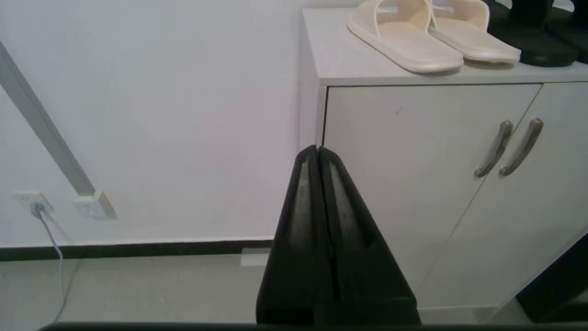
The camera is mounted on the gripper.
If I drew a straight line from the white slippers at (432, 33) to the cabinet at (414, 165), how long would it be? -> 19.2 cm
Calculate the distance from the spot at (27, 205) to the spot at (65, 109). -> 39.3 cm
With the white slippers at (432, 33) as zero, what's the depth of the spot at (207, 283)? -> 57.9 cm
For the spot at (65, 109) and the cabinet at (414, 165), how much farther from the camera is the first? -> 23.9 cm
